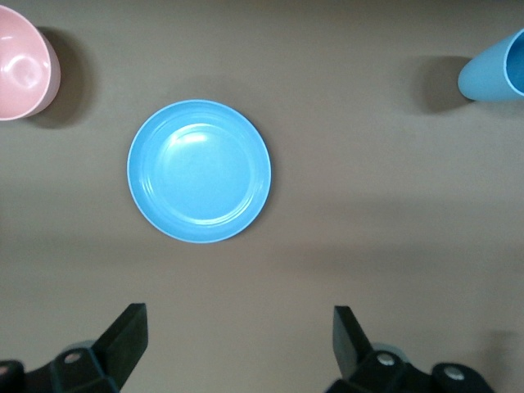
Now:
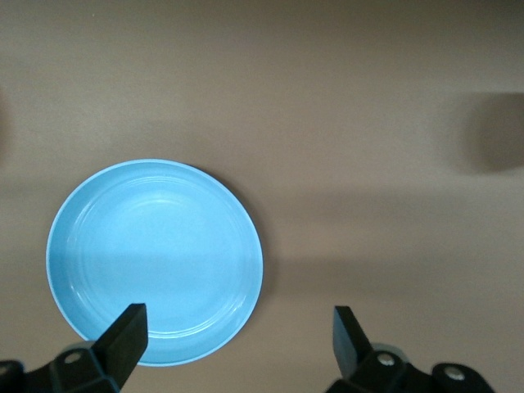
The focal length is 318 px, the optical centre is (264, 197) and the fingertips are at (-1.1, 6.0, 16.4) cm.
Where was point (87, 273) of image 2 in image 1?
[152, 181]
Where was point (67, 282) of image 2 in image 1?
[140, 186]
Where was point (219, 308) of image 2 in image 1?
[239, 204]
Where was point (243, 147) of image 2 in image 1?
[258, 94]
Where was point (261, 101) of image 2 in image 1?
[270, 61]
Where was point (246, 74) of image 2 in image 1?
[259, 42]
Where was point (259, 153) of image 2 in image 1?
[269, 98]
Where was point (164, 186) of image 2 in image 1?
[203, 119]
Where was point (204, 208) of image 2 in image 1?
[231, 135]
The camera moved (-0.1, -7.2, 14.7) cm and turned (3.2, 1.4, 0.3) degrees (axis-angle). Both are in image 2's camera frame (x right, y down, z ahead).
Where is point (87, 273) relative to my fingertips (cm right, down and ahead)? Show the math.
Same point in image 1: (152, 181)
Lens distortion: small
Corrected for the turn = (152, 181) rotated by (-3.2, -1.4, -0.3) degrees = (143, 199)
Parallax in y = 199 - 273 = -74 px
Pixels from centre = 199 - 197 = 2 px
Depth = (focal length * move down - pixels from centre * move ahead) / parallax = (318 * (-7.2) - 2 * 14.7) / (-74) = (-2289.6 - 29.4) / (-74) = -2319 / (-74) = 31.3 cm
Right of the camera ~ -17.6 cm
Down from the camera ~ 7.6 cm
From the fingertips = (right, down, depth) - fingertips = (-17.6, 7.6, 31.3) - (-1.1, 6.0, 16.4) = (-16.5, 1.6, 14.9) cm
Between the fingers? no
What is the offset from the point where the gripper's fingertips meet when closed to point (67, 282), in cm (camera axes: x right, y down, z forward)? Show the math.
Same point in image 1: (140, 186)
Lens distortion: small
Corrected for the turn = (140, 186) rotated by (-3.2, -1.4, -0.3) degrees = (131, 204)
Parallax in y = 204 - 282 = -78 px
Pixels from centre = 204 - 197 = 7 px
Depth = (focal length * move down - pixels from centre * move ahead) / parallax = (318 * (-7.2) - 7 * 14.7) / (-78) = (-2289.6 - 102.9) / (-78) = -2392.5 / (-78) = 30.7 cm
Right of the camera ~ -19.3 cm
Down from the camera ~ 8.3 cm
From the fingertips = (right, down, depth) - fingertips = (-19.3, 8.3, 30.7) - (-1.1, 6.0, 16.4) = (-18.2, 2.3, 14.3) cm
Between the fingers? no
